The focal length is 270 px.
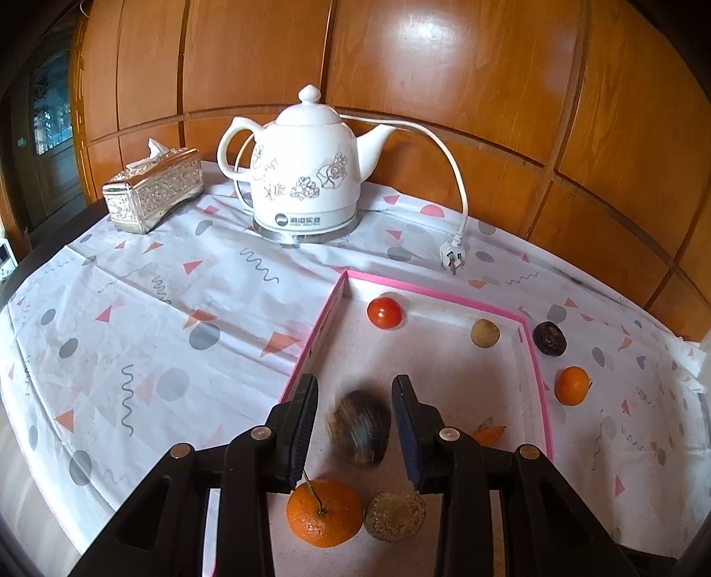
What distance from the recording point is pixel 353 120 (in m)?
0.369

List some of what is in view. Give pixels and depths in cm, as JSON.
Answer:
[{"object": "shallow pink-rimmed tray", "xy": [426, 291], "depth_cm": 24.5}, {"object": "white ceramic kettle", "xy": [307, 173], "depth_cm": 27.5}, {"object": "stemmed orange", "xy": [324, 511], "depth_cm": 10.4}, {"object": "blurred brown fruit", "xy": [360, 426], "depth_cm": 16.5}, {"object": "tan round fruit", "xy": [485, 332], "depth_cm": 22.5}, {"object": "silvery tissue box", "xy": [153, 195], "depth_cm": 32.2}]

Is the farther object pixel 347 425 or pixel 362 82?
pixel 362 82

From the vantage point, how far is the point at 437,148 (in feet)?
1.171

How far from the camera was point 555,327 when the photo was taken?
0.250 m

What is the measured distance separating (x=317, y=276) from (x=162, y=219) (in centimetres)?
32.0

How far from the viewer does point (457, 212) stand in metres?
0.384

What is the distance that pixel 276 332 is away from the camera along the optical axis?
22.9 centimetres

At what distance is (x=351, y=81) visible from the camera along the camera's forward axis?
1.060 ft

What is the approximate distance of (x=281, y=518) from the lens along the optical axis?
12.2 cm

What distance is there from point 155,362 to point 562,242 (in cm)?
59.4

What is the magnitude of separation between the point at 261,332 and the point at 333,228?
0.587ft

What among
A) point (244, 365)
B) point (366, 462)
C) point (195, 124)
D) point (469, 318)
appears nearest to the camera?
point (366, 462)

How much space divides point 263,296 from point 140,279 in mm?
176

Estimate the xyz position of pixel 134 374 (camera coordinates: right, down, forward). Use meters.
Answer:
(-0.188, 0.056, 0.175)

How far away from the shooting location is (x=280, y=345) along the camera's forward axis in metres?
0.220

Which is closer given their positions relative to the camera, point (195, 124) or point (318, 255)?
point (318, 255)

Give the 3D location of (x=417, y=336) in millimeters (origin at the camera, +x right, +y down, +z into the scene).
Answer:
(58, 24, 239)
